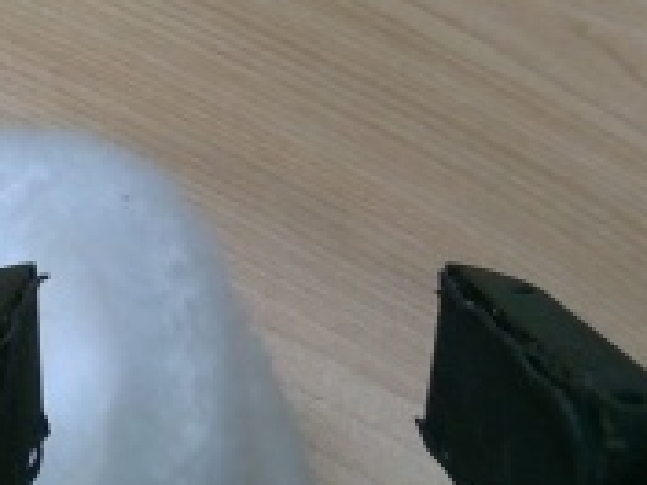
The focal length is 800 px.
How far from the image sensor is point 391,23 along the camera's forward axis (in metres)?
0.196

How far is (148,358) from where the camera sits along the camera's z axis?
162mm

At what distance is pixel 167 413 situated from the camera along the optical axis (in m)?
0.159

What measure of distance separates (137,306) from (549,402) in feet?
0.332

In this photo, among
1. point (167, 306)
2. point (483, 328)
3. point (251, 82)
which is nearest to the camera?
point (483, 328)

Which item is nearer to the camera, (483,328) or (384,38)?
(483,328)

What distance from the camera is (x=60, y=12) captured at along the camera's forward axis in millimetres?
184

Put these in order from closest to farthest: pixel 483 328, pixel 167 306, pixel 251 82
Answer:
pixel 483 328 < pixel 167 306 < pixel 251 82

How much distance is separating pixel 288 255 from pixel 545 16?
0.086m

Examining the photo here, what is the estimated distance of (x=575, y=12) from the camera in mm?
205

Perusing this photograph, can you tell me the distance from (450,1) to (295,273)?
7.8 cm

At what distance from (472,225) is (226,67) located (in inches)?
2.59

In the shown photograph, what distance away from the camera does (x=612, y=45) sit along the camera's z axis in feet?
0.666

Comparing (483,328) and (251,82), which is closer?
(483,328)

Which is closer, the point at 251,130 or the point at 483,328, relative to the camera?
the point at 483,328

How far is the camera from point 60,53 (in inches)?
7.11

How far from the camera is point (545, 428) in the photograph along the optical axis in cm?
8.1

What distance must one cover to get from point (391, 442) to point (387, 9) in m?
0.101

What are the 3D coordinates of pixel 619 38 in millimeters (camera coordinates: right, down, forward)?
(67, -47, 204)

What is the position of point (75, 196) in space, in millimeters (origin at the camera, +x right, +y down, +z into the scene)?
(-54, -10, 167)

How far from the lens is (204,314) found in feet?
0.541

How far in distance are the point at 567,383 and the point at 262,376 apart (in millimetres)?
94

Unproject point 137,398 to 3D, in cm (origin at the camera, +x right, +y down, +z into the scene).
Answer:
(-3.8, 3.2, 15.9)
